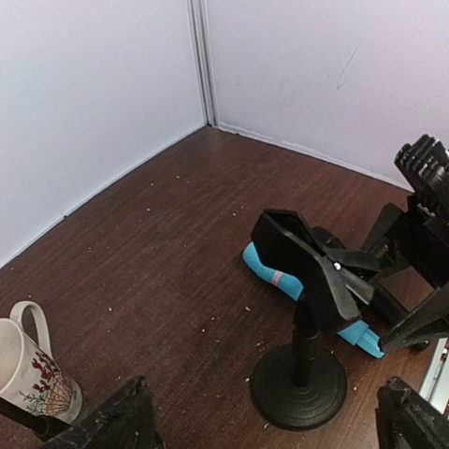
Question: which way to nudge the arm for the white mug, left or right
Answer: Left.

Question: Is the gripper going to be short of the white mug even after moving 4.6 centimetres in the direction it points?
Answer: Yes.

